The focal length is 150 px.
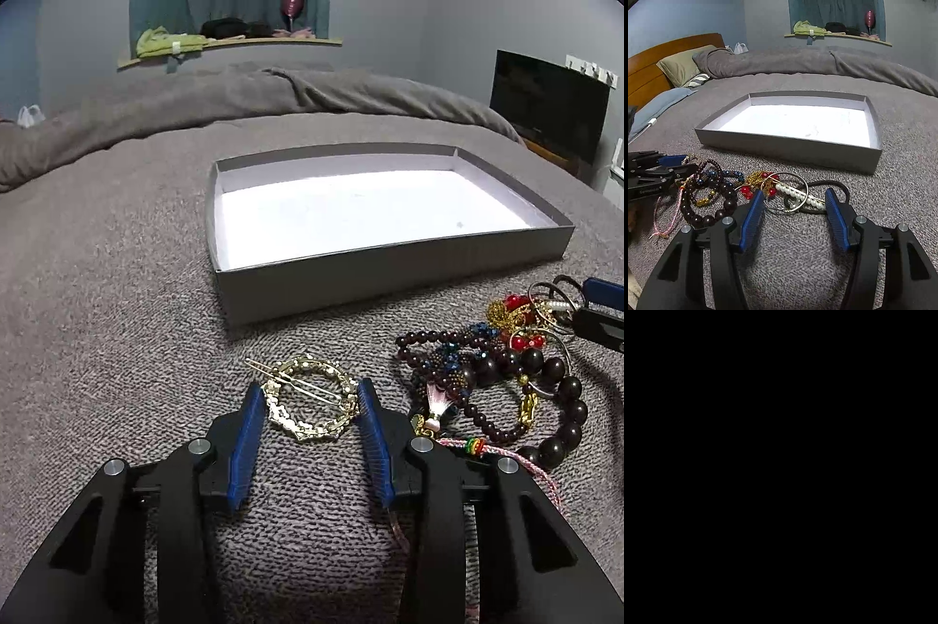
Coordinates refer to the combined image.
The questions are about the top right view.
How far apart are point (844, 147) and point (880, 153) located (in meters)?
0.041

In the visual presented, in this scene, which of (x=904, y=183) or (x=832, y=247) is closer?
(x=832, y=247)

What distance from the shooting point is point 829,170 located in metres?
0.162

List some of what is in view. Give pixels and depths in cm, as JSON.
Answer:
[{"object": "pearl pin", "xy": [800, 194], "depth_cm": 13.7}]

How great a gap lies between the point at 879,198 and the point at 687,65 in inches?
55.43

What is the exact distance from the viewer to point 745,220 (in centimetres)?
7.8

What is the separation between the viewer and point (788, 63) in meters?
0.673

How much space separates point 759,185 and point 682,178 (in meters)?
0.114

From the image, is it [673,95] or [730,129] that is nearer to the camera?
[730,129]

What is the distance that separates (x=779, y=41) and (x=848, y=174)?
2445mm

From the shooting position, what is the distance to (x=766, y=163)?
19.0 cm

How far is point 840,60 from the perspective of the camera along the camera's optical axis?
0.553m

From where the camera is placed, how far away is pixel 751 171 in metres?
0.186

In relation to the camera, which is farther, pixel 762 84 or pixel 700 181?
pixel 762 84

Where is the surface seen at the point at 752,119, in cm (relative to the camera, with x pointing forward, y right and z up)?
(30.4, -6.5, 7.4)

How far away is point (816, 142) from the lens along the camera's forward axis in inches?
5.94

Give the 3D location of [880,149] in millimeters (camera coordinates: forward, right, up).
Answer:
(127, 100, 6)

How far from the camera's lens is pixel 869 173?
0.147 metres
